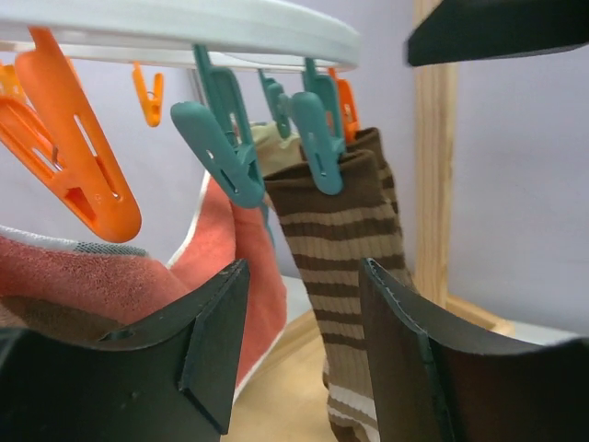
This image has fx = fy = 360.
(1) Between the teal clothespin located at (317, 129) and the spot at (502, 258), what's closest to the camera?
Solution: the teal clothespin located at (317, 129)
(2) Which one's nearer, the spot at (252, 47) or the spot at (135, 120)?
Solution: the spot at (252, 47)
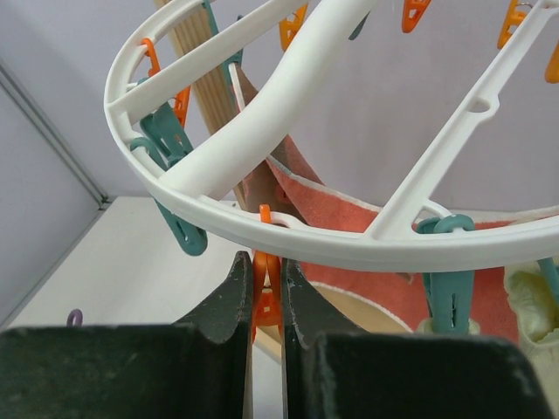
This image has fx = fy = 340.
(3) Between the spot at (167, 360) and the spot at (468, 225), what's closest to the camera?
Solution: the spot at (167, 360)
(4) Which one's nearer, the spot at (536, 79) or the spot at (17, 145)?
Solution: the spot at (536, 79)
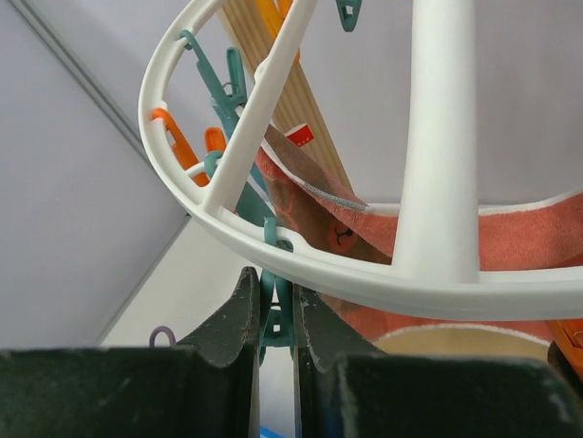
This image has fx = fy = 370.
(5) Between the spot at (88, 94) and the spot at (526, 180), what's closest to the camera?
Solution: the spot at (526, 180)
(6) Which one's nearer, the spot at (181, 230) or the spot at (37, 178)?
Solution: the spot at (37, 178)
